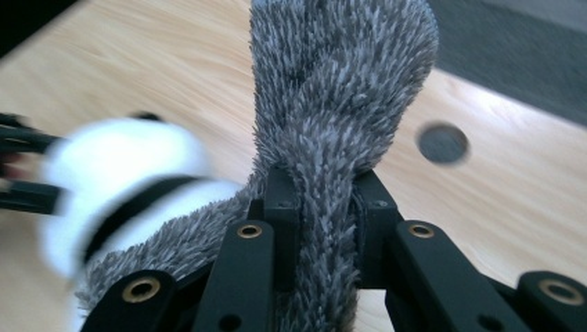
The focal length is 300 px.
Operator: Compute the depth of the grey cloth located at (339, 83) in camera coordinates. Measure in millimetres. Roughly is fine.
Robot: 87mm.
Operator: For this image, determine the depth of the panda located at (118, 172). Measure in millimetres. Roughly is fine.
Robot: 204mm.
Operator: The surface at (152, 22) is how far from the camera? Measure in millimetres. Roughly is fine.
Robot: 425mm.
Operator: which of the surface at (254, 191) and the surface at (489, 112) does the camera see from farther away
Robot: The surface at (489, 112).
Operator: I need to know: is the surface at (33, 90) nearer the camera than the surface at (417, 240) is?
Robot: No.
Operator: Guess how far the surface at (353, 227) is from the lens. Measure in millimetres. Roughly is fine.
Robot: 81mm.
